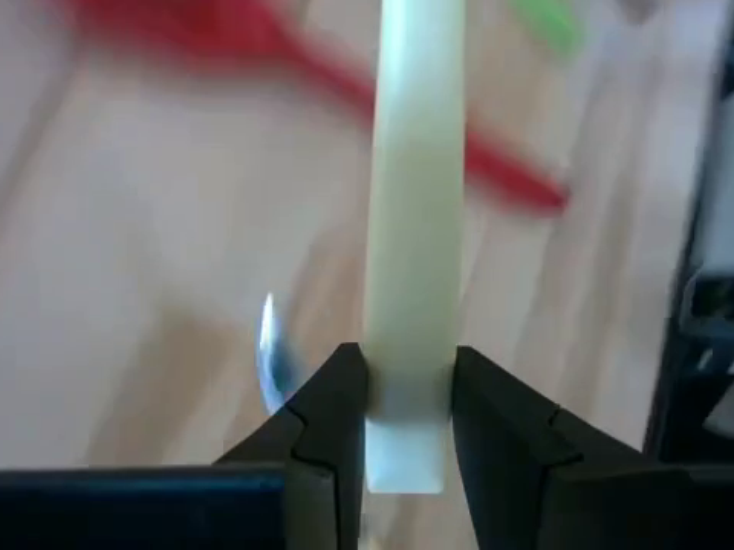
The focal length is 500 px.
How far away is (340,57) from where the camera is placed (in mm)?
219

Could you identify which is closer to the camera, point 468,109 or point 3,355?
point 3,355

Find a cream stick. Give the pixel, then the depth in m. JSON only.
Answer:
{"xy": [415, 229], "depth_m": 0.093}

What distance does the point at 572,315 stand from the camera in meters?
0.30

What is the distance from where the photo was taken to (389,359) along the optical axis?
9.5 centimetres

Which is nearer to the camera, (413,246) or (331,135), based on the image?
(413,246)

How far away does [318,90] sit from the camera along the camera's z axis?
0.21m

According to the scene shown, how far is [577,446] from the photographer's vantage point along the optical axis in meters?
0.06

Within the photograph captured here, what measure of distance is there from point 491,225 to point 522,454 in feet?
0.69

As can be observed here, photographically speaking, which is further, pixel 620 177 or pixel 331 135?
pixel 620 177

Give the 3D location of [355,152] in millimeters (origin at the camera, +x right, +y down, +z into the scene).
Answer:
(-5, -55, 221)

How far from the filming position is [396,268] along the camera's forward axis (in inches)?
3.67

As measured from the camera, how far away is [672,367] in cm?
35.9

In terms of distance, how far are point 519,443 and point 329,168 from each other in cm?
16.6

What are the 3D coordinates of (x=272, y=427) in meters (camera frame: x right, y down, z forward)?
(-0.013, 0.021, 0.068)

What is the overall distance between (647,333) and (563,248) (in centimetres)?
10.8

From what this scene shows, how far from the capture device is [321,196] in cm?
21.1

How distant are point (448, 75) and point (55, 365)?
14.7cm
